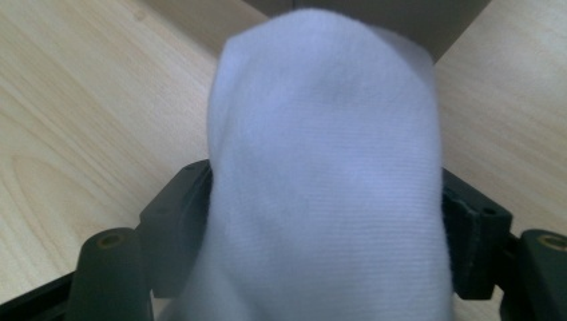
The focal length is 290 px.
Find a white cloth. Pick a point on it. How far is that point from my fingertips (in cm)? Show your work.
Where the fingertips would meet: at (305, 177), depth ≈ 11.2 cm
White cloth: at (325, 246), depth ≈ 6.5 cm
Forward = object depth − fingertip depth = 6.5 − 11.2 = -4.7 cm
Right of the fingertips ≈ 0.1 cm
Down from the fingertips ≈ 1.3 cm
Total distance = √(forward² + right² + down²) = √((-4.7)² + 0.1² + 1.3²) = 4.9 cm
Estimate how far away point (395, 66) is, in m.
0.077
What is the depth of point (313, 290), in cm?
6.5
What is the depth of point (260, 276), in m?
0.069
